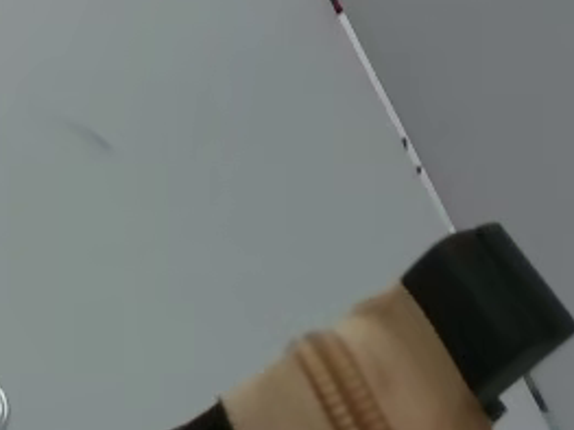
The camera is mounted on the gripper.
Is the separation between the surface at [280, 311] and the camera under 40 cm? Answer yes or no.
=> no
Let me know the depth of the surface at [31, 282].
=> 71.8 cm
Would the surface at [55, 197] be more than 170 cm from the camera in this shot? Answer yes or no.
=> no
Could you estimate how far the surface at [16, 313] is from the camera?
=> 71.3 cm
